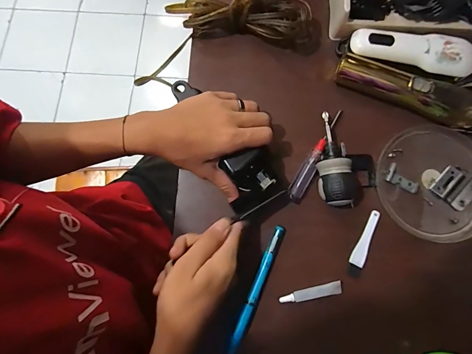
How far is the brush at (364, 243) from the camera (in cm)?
33.6
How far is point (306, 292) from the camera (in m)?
0.320
